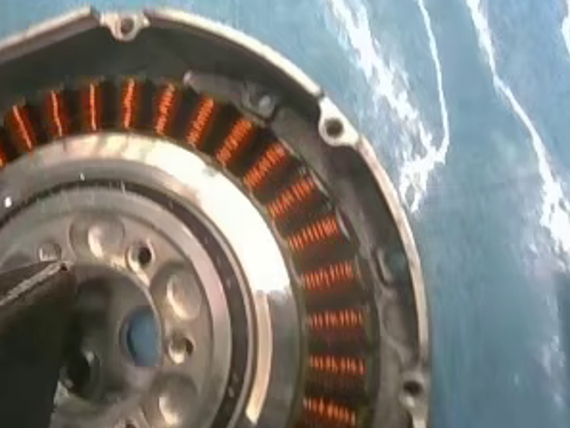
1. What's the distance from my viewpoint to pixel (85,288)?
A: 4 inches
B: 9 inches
A
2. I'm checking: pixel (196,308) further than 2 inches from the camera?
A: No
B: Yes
B
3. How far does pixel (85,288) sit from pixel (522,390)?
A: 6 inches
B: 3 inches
B
